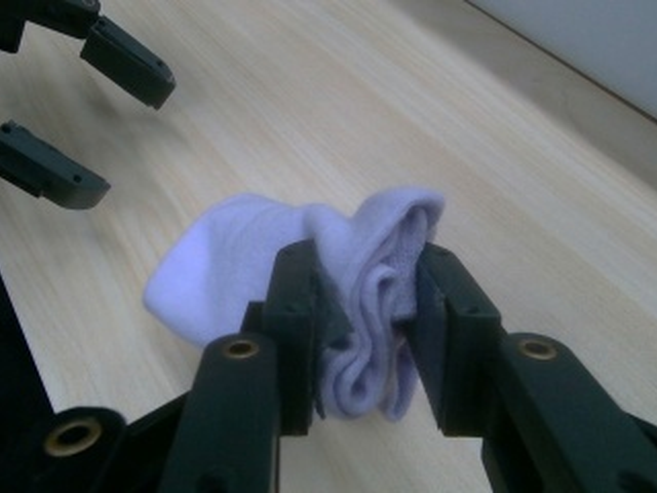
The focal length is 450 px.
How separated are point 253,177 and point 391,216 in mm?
124

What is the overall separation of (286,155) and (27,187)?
0.345 feet

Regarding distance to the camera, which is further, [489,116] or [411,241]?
[489,116]

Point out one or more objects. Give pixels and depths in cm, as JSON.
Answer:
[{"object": "sock", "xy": [364, 261], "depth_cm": 8.9}]

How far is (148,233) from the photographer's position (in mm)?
194

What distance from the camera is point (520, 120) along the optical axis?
8.09 inches

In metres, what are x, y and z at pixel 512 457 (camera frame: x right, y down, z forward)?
(0.027, 0.031, 0.067)

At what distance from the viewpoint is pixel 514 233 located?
0.179m

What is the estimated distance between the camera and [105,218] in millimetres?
200

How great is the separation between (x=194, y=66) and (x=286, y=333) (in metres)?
0.214

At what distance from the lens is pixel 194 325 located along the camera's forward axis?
0.111m

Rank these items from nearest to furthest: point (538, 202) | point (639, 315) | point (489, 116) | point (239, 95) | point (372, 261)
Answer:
point (372, 261) < point (639, 315) < point (538, 202) < point (489, 116) < point (239, 95)

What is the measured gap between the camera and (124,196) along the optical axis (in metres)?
0.205

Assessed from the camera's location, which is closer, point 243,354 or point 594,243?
point 243,354

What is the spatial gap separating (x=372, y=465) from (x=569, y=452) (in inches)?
4.20

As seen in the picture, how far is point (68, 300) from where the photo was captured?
0.182 metres

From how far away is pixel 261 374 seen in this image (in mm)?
63

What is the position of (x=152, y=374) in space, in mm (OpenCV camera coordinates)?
(-65, 48, 164)
